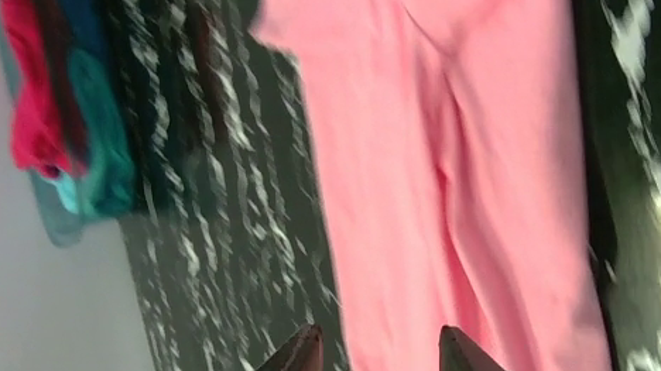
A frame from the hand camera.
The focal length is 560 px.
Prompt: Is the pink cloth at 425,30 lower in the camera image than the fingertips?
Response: no

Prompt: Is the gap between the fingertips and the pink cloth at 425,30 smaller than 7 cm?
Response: no

